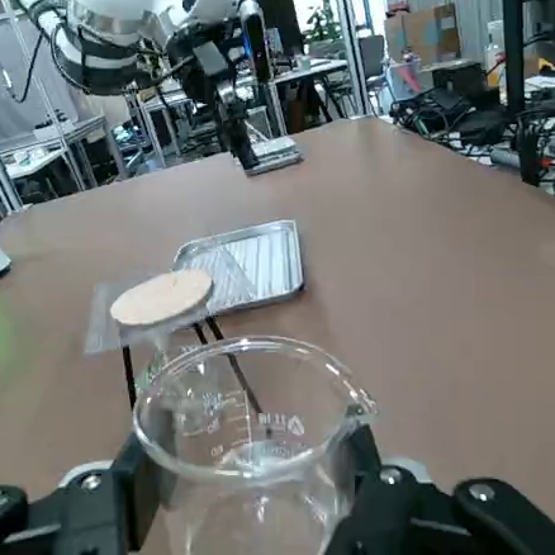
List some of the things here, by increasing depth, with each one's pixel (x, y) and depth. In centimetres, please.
- round wooden disc: [169, 295]; 37.2 cm
- clear plastic sheet: [104, 333]; 62.5 cm
- silver metal tray: [260, 265]; 69.2 cm

